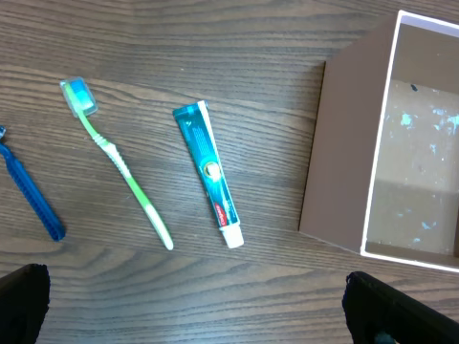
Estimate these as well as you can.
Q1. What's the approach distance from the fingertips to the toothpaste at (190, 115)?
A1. The toothpaste at (190, 115): 22.8 centimeters.

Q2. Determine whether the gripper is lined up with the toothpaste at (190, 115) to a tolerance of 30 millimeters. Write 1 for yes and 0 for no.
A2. 1

